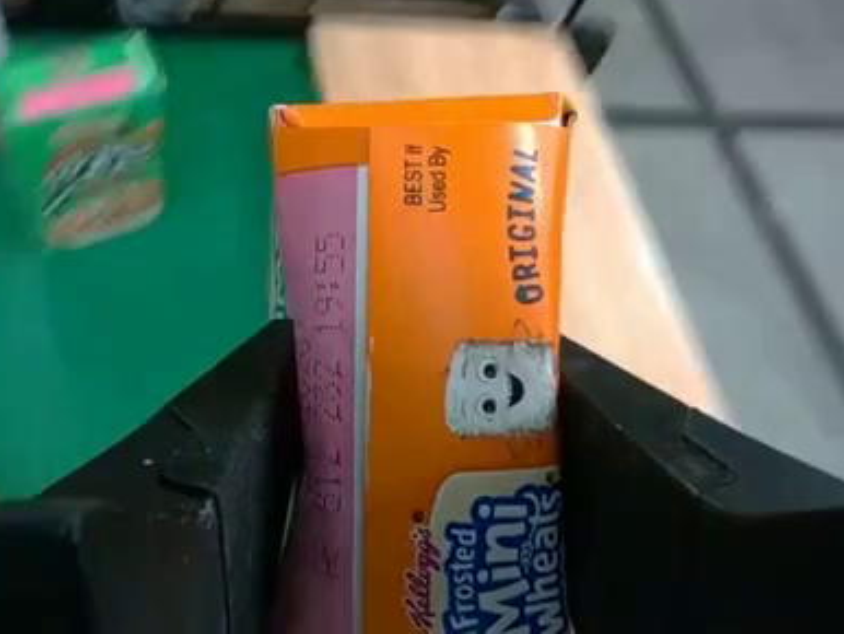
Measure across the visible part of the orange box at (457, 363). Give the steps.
Actual size ≈ 3.1 cm
Endpoints: (295, 363), (557, 364)
Size in the image = √((557 − 295)² + (364 − 363)²) = 262 px
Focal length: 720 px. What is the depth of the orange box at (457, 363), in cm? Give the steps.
Depth = focal length × actual size / size in the image = 720 × 3.1 / 262 = 8.5 cm
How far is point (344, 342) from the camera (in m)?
0.083
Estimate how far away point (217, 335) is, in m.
0.412
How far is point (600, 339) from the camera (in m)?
0.408
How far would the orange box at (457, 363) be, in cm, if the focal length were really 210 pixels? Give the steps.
Depth = focal length × actual size / size in the image = 210 × 3.1 / 262 = 2.5 cm
